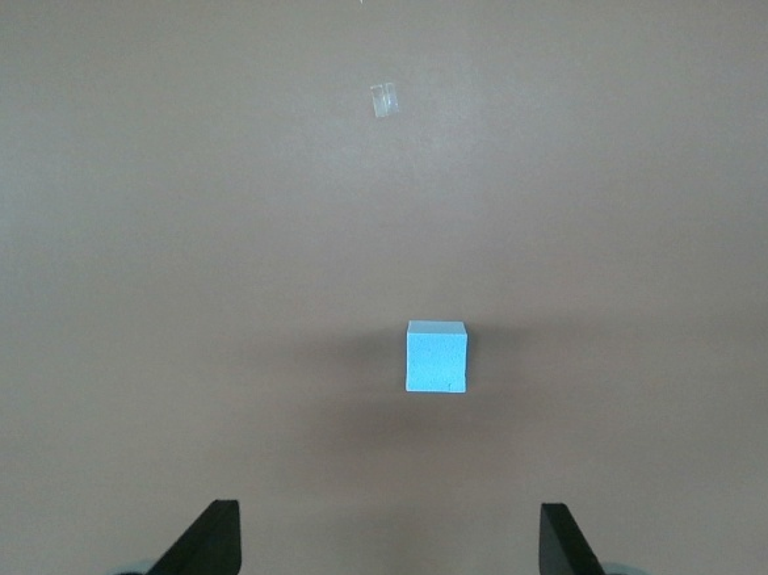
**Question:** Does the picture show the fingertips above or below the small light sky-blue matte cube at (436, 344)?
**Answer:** below

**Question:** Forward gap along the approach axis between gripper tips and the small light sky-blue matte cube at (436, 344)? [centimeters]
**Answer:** 34.3

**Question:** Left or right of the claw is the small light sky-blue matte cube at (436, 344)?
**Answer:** right

